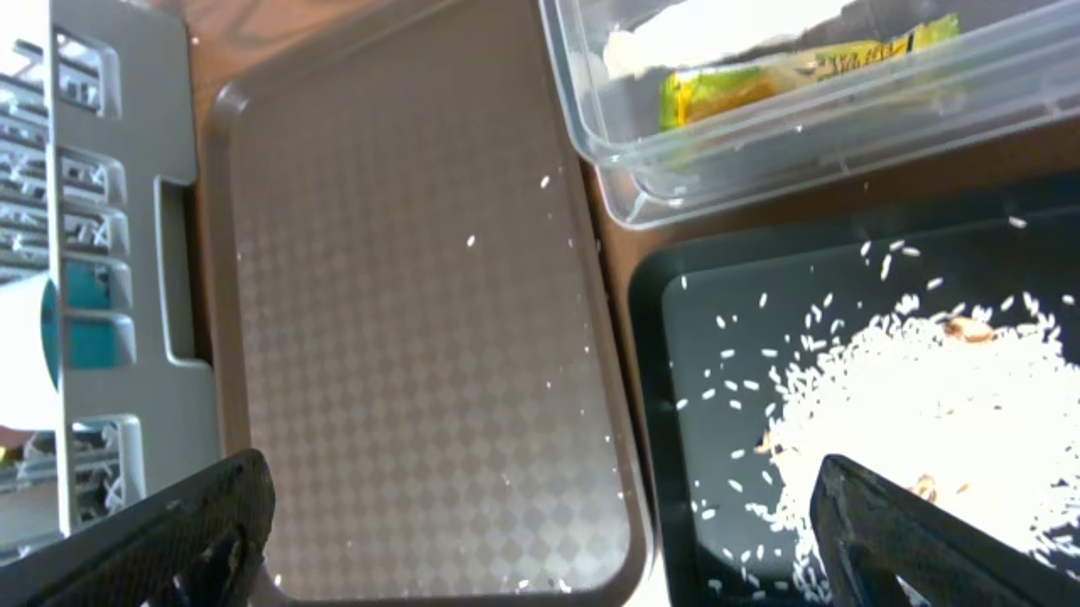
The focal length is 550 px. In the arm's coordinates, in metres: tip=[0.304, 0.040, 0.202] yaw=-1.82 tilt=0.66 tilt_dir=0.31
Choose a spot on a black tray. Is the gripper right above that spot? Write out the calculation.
Black tray: at (793, 262)
Where the gripper would land: (690, 413)
Error right in the picture ≈ 0.053 m
Error up in the picture ≈ 0.076 m
Picture right, in the arm's axes = (cos(yaw), sin(yaw)) = (cos(-1.82), sin(-1.82)) = (-0.247, -0.969)
Picture up, in the arm's axes = (-sin(yaw), cos(yaw)) = (0.969, -0.247)
Move = error right * picture right + error up * picture up = 0.053 * (-0.247, -0.969) + 0.076 * (0.969, -0.247) = (0.061, -0.070) m
New position = tip + move = (0.304, 0.040) + (0.061, -0.070) = (0.365, -0.030) m
Distance to move = sqrt(0.061^2 + (-0.070)^2) = 0.093 m
Lined up (within 0.02 m)? 0.093 >= 0.02, so no
